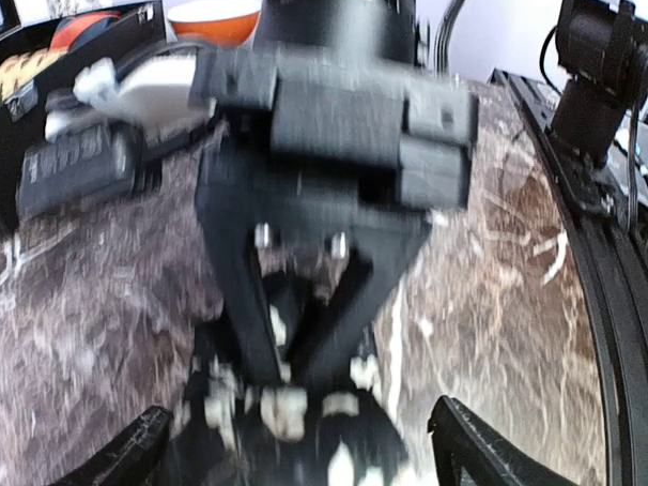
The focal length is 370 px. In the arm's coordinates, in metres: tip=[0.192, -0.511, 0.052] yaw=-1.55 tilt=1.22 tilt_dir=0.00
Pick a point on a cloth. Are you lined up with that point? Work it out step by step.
Cloth: at (284, 413)
Spot straight below the gripper: (300, 453)
Error right in the image ~ -0.006 m
Error up in the image ~ 0.010 m
Image right, in the arm's axes = (cos(yaw), sin(yaw)) = (cos(-1.55), sin(-1.55)) = (0.021, -1.000)
Image up, in the arm's axes = (-sin(yaw), cos(yaw)) = (1.000, 0.021)
Move = error right * image right + error up * image up = -0.006 * (0.021, -1.000) + 0.010 * (1.000, 0.021) = (0.010, 0.006) m
New position = tip + move = (0.192, -0.511) + (0.010, 0.006) = (0.202, -0.505) m
Length of the move = sqrt(0.010**2 + 0.006**2) = 0.012 m
Lined up (within 0.02 m)? 0.012 < 0.02, so yes
